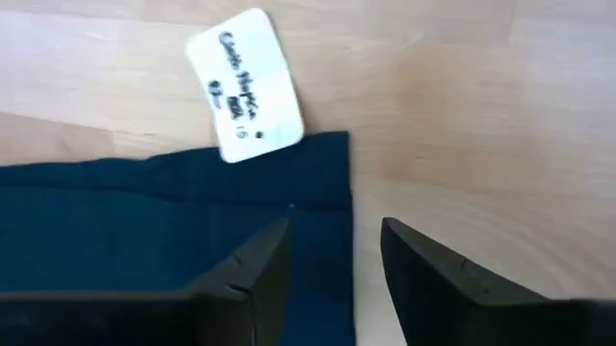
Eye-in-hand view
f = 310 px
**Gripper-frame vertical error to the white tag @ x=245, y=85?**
1.8 inches up

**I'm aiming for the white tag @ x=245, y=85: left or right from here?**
left

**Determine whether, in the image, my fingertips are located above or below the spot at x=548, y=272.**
above

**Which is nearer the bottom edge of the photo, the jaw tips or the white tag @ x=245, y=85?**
the jaw tips

